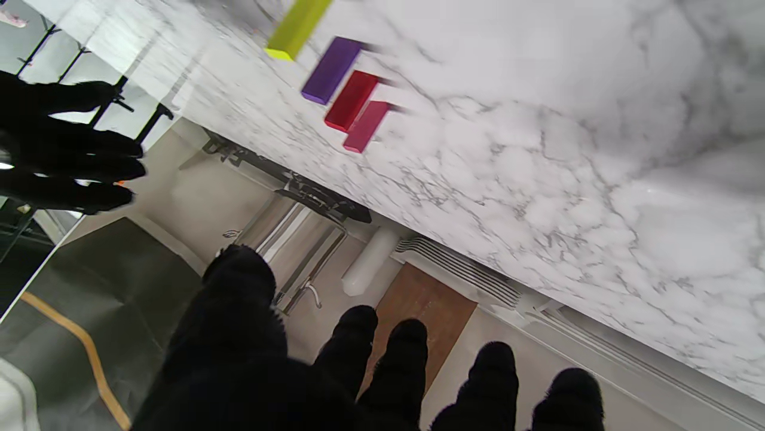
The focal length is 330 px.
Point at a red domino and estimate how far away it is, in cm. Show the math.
Location: (362, 81)
Edge pixels: (334, 128), (367, 73)
Apparent size = sqrt((367 - 334)^2 + (128 - 73)^2) = 64 px
True size: about 4.5 cm
Depth = focal length * true size / apparent size = 330 * 4.5 / 64 = 23.2 cm
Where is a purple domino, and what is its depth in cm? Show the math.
Location: (343, 49)
Edge pixels: (311, 101), (350, 39)
Apparent size = sqrt((350 - 311)^2 + (101 - 39)^2) = 73 px
True size: about 4.5 cm
Depth = focal length * true size / apparent size = 330 * 4.5 / 73 = 20.3 cm
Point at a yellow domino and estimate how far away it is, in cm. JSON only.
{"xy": [293, 32], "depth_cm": 16.7}
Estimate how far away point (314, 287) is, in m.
0.71
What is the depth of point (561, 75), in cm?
14.1
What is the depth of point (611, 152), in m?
0.17
